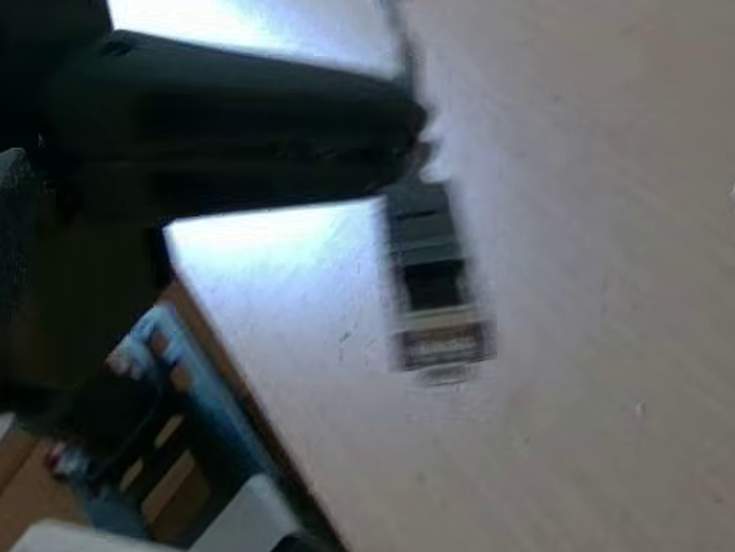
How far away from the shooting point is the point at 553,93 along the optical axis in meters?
0.55

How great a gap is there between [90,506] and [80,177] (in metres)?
0.59

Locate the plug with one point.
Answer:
[433, 284]

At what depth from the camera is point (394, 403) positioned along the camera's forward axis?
55.8cm

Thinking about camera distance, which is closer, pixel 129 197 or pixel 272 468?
pixel 129 197

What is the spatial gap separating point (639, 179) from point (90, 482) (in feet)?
1.54

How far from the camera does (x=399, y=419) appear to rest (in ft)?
1.81

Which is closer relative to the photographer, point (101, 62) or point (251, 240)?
point (101, 62)

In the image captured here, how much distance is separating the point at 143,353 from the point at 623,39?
1.416 feet

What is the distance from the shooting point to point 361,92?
17.0 centimetres

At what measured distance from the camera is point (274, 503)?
23.38 inches

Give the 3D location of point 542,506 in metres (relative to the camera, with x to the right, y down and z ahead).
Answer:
(0.084, 0.113, 0.474)

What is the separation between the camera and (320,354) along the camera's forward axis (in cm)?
61.5

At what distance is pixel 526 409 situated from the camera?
19.58 inches

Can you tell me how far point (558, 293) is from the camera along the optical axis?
0.51 m

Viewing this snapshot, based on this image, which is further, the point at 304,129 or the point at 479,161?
the point at 479,161

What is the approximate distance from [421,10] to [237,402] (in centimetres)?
30.8

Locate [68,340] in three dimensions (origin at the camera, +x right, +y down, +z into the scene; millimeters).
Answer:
(-67, 14, 204)
